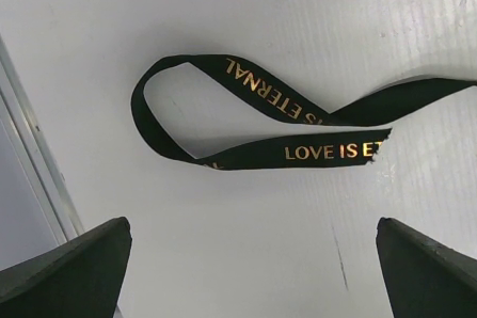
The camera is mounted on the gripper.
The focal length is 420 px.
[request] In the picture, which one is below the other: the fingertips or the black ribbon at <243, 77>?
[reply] the fingertips
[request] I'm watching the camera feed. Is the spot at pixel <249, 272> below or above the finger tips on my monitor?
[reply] below
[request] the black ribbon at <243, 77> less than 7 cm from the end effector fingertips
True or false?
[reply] false
